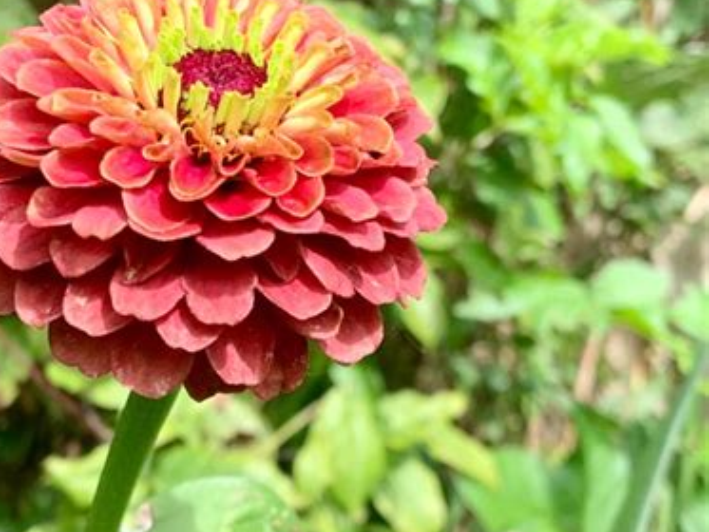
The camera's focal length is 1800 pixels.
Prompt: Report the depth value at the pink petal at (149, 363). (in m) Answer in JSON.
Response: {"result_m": 0.265}

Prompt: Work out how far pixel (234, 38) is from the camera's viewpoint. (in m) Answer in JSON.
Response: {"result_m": 0.288}

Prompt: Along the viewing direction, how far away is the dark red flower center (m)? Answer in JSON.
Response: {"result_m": 0.279}

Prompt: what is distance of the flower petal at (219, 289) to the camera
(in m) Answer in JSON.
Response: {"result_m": 0.261}

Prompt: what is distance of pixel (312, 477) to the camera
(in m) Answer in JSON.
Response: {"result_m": 0.540}

